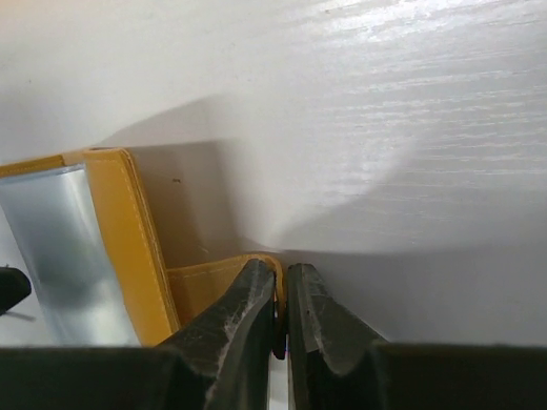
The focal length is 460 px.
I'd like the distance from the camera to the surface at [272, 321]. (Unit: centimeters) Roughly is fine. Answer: 12 centimetres.
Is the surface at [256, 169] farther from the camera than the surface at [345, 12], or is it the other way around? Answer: The surface at [256, 169].
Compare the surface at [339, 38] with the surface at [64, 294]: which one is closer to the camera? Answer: The surface at [339, 38].
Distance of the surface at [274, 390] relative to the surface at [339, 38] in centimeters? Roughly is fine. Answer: 14 centimetres.
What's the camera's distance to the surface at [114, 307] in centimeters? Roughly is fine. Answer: 18 centimetres.
